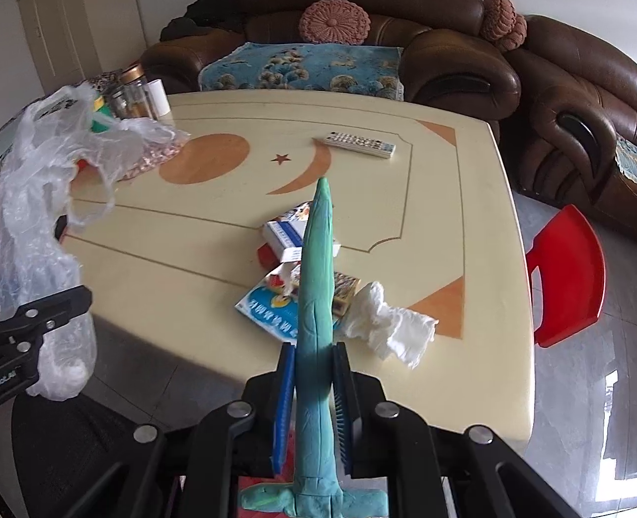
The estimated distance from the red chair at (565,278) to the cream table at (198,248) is 67.4 centimeters.
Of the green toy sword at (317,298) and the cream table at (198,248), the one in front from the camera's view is the green toy sword.
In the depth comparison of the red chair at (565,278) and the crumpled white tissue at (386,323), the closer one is the crumpled white tissue.
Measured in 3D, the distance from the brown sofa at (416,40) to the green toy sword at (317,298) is 151.2 centimeters.
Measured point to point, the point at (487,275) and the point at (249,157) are 49.1 centimeters apart.
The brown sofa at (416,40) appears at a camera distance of 110.8 centimeters.
